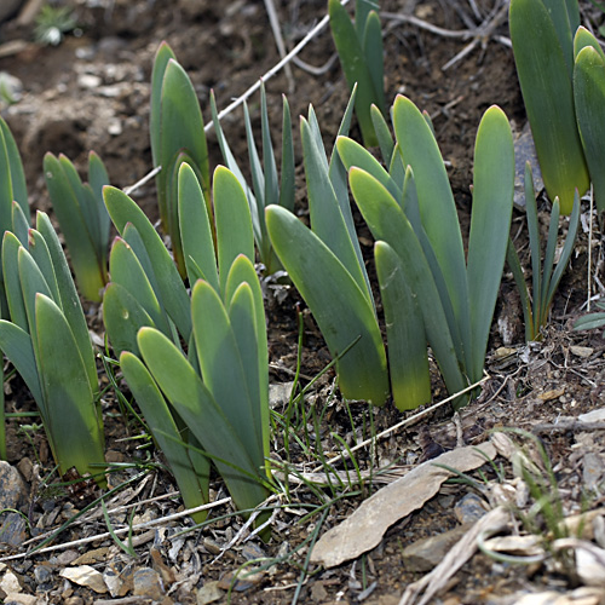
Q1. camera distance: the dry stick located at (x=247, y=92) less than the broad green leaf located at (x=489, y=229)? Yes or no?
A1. no

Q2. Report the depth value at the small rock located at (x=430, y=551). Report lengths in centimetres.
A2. 55.2 cm

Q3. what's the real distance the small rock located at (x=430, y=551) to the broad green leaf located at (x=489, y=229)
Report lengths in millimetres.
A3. 165 mm

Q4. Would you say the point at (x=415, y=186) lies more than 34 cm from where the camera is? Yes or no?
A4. yes

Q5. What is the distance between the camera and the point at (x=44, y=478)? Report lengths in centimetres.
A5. 67.4 cm

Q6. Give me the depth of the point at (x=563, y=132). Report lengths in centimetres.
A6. 66.3 cm

